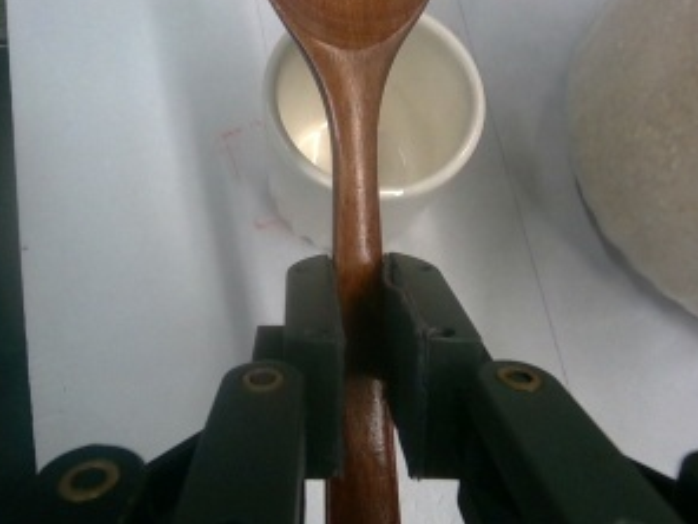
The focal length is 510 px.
In this image, the depth of the spot at (685,190) is roughly 15.7 cm.
The brown wooden spoon at (354,187) sits 9.2 cm from the camera.
Between the spot at (378,274) and the spot at (112,416), the one more in the foreground is the spot at (378,274).
